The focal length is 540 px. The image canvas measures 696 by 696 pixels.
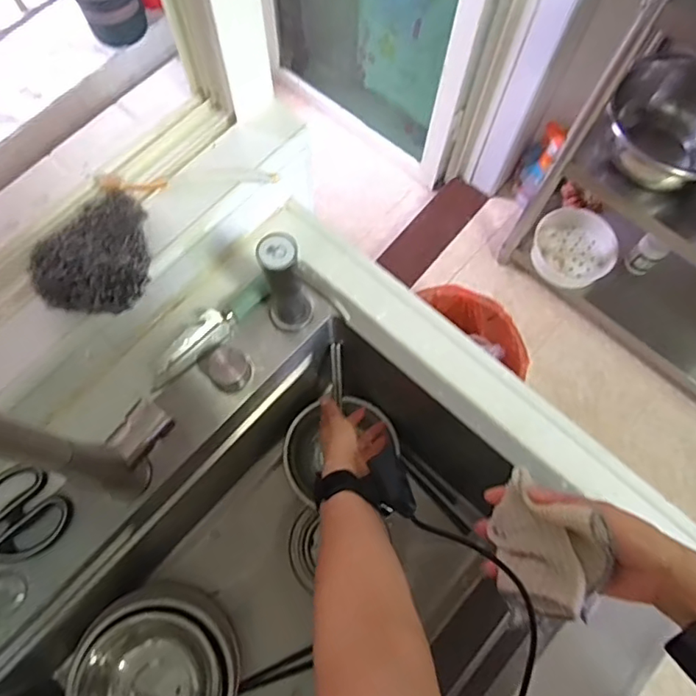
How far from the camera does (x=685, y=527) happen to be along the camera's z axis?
1.811 feet

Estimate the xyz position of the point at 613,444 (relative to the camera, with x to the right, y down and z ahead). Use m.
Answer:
(0.721, 0.264, 1.493)

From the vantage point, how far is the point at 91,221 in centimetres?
53.4

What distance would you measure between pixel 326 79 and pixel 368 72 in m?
0.245

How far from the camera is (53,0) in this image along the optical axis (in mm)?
1718

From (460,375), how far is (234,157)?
1.126ft

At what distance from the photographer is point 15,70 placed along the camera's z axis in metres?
1.711

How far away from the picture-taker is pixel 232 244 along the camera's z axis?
2.049 feet

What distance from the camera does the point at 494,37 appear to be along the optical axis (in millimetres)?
1279

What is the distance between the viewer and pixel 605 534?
411 mm

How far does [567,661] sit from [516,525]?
0.167 m

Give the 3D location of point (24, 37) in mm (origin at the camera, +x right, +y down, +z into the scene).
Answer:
(-1005, -962, 1703)

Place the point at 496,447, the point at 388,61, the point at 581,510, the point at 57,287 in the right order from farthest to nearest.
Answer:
the point at 388,61 > the point at 496,447 > the point at 57,287 > the point at 581,510

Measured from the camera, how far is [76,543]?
531mm

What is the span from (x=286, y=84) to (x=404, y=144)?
1.575 ft

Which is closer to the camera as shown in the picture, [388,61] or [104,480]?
[104,480]

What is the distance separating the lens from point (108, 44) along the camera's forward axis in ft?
5.833

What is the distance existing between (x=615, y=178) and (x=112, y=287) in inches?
42.70

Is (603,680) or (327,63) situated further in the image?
(327,63)

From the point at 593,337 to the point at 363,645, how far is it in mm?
1384

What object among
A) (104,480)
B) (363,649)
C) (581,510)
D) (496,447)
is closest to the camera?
(363,649)

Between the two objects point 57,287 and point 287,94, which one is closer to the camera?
point 57,287

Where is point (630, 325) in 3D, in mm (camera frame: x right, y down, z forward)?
(806, -63, 1581)
